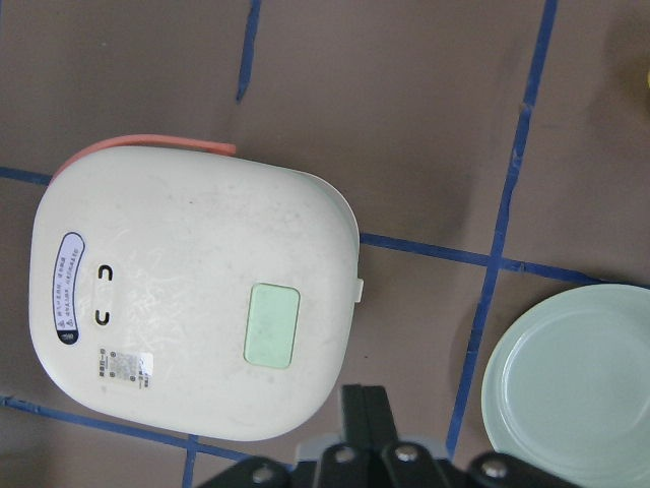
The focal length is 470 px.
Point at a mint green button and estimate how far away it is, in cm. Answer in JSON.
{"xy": [274, 304], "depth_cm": 24.6}
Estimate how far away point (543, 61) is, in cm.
38.3
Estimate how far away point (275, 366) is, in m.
0.251
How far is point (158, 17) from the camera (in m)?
0.414
